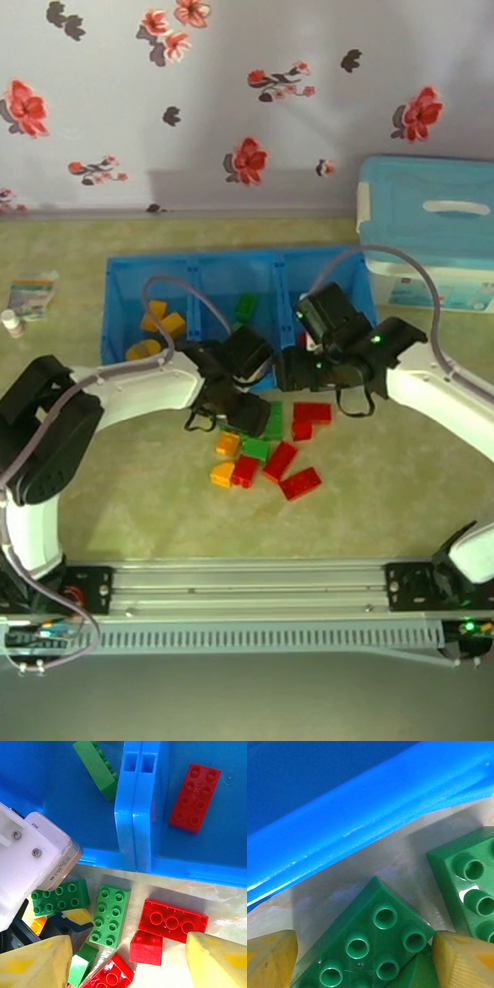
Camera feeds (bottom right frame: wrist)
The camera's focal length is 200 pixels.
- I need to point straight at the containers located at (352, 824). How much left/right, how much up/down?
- You'd go 2 millimeters left and 60 millimeters up.
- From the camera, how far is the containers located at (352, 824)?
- Looks like 40 millimeters.
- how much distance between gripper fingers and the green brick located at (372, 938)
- About 15 millimeters.
